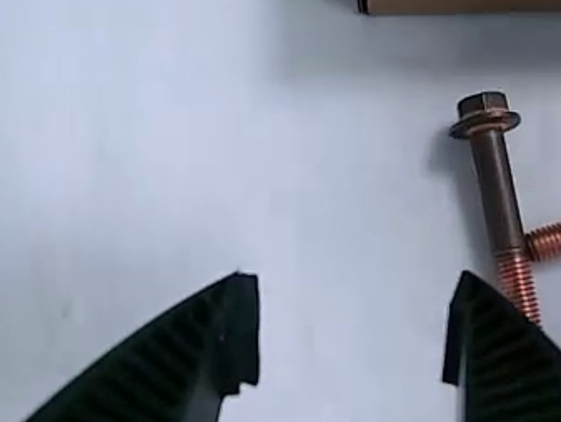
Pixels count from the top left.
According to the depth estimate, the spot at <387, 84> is 25 centimetres from the camera.
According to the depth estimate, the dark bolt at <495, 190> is 22 centimetres from the camera.
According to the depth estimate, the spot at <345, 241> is 23 centimetres from the camera.
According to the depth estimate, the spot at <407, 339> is 22 centimetres from the camera.
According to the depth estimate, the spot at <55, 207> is 25 centimetres from the camera.
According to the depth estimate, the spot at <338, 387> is 22 centimetres from the camera.
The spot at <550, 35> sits 24 centimetres from the camera.
